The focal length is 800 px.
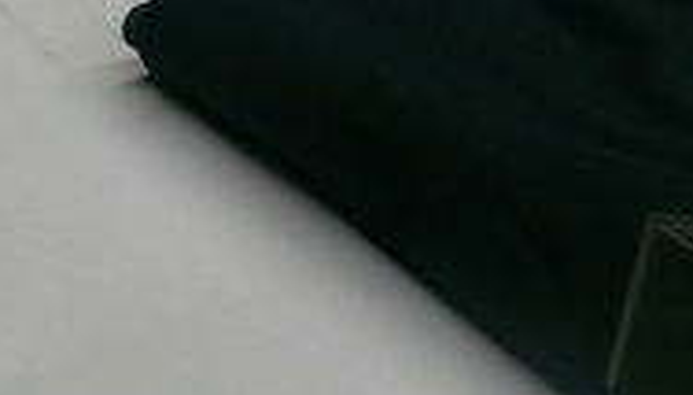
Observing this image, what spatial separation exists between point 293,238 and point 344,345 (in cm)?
3.9

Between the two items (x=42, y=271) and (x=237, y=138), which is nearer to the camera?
(x=42, y=271)

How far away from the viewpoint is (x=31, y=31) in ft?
0.915

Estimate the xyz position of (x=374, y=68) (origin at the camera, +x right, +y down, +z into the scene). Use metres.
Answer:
(0.007, -0.037, 0.245)

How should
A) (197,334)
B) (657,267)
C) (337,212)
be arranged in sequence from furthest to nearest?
(337,212), (197,334), (657,267)

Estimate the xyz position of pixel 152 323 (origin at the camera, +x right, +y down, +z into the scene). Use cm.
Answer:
(-4.5, 2.9, 18.1)

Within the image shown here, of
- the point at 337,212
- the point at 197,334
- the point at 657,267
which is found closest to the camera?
the point at 657,267

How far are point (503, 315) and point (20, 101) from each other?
0.512 ft

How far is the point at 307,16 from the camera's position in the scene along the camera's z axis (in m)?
0.259

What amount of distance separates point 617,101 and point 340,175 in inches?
4.63

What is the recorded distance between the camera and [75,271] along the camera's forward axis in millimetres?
188

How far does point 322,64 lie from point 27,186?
9.2 centimetres

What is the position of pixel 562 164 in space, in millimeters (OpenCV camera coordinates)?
(53, -8, 223)

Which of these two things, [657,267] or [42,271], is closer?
[657,267]

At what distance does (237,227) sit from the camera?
21.7 centimetres

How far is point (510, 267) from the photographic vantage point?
21.0 cm

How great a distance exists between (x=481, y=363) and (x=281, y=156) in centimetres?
8.6

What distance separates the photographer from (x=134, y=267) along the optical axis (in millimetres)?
194

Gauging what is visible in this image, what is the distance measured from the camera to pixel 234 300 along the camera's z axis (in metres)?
0.194

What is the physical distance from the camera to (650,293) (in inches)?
3.52

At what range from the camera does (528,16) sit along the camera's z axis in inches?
12.86

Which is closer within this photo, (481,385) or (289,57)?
(481,385)

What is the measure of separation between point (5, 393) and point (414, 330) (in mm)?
98
